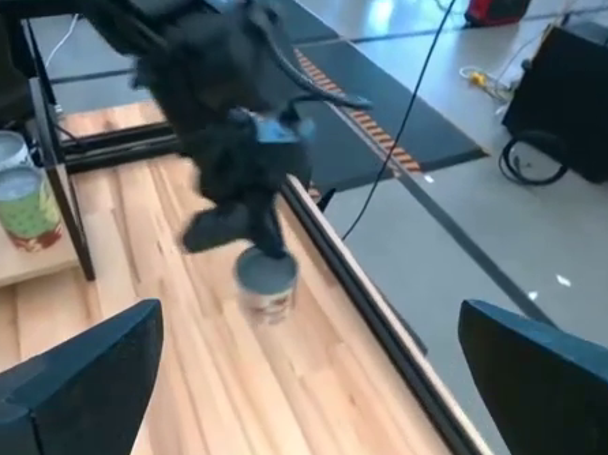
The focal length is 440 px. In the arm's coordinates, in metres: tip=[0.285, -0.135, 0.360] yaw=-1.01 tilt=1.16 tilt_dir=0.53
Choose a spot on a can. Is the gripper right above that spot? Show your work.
Can: at (267, 286)
Going straight down, the gripper lands: below the picture
Error right in the picture ≈ -0.004 m
Error up in the picture ≈ 0.214 m
Picture right, in the arm's axes = (cos(yaw), sin(yaw)) = (cos(-1.01), sin(-1.01)) = (0.532, -0.847)
Picture up, in the arm's axes = (-sin(yaw), cos(yaw)) = (0.847, 0.532)
Move = error right × picture right + error up × picture up = -0.004 × (0.532, -0.847) + 0.214 × (0.847, 0.532) = (0.179, 0.117) m
Goal = tip + move = (0.285, -0.135) + (0.179, 0.117) = (0.464, -0.018) m
Length of the move = √(0.179² + 0.117²) = 0.214 m
Lined up (within 0.02 m)? 0.214 ≥ 0.02, so no
